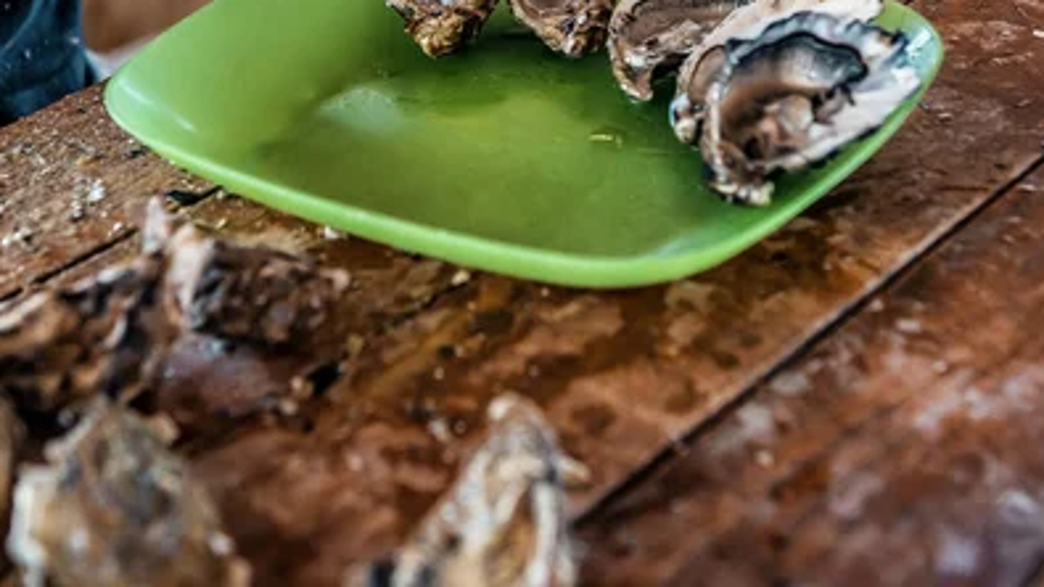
Compute the depth of the green square plate located at (447, 130) in camera coordinates. Answer in millimetres.
Answer:
939 millimeters
Which is the far one, the spot at pixel (670, 167) or the spot at pixel (35, 43)?
Answer:
The spot at pixel (35, 43)
How far does the spot at pixel (799, 308) lie from the point of view of this shot? Answer in millimetres.
Answer:
832 millimeters
Tell me the distance from the viewpoint to the spot at pixel (691, 196). Answer in millimetres.
Answer:
880 millimeters
